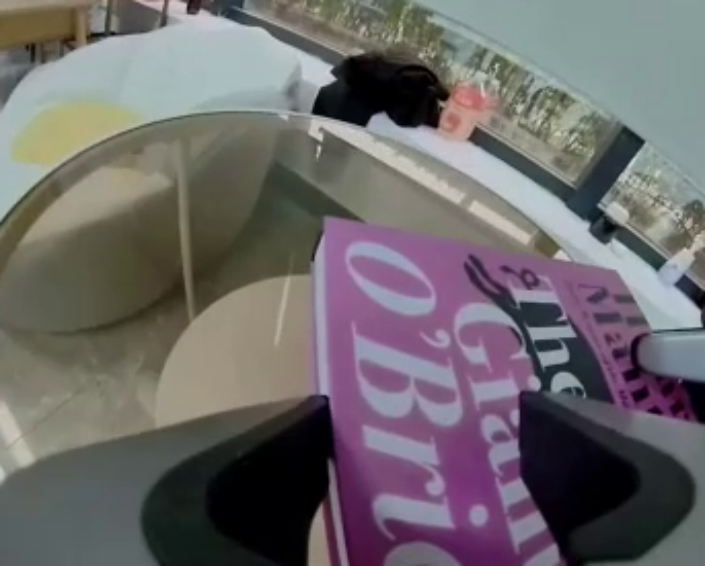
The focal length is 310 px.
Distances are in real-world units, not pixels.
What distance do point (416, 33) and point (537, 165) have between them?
0.612m

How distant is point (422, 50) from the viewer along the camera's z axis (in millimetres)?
847

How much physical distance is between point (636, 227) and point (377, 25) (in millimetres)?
1148

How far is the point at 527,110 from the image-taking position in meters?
0.766

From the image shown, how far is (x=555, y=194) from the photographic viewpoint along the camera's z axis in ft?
2.543

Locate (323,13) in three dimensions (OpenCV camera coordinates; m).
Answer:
(-0.168, -1.043, 0.975)

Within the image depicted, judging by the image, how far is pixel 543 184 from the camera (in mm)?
786

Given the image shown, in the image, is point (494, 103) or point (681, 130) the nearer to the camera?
point (681, 130)

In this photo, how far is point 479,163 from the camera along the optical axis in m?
0.741

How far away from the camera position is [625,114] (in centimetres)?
50.4

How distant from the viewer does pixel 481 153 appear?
31.98 inches

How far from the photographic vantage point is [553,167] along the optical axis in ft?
2.620

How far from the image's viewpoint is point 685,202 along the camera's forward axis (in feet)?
1.922

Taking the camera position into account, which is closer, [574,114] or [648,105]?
[648,105]

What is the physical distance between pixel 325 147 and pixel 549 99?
0.789 meters

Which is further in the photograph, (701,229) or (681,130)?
(701,229)

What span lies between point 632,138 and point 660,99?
13.1 cm

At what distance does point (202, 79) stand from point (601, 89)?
95.5 cm

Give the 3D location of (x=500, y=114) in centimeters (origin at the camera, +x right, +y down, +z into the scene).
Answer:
(45.8, -54.3, 82.0)

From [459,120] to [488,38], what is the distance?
0.793 feet

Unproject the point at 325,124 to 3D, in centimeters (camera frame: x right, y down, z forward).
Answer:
(-4.3, -21.3, 39.4)
